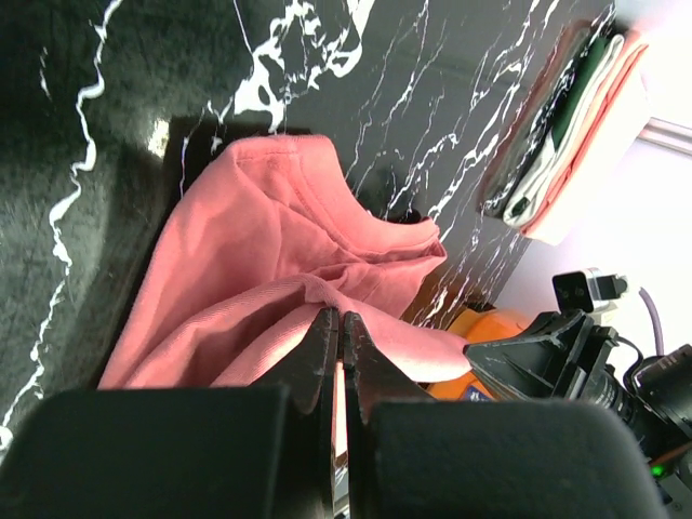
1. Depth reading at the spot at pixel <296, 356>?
3.9 in
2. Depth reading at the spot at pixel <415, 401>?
1.3 in
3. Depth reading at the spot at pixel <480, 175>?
15.4 in
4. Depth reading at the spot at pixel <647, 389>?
14.2 in
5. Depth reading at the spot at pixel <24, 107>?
4.7 in
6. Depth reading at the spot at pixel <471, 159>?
14.1 in
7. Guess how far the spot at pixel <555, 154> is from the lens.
18.1 in
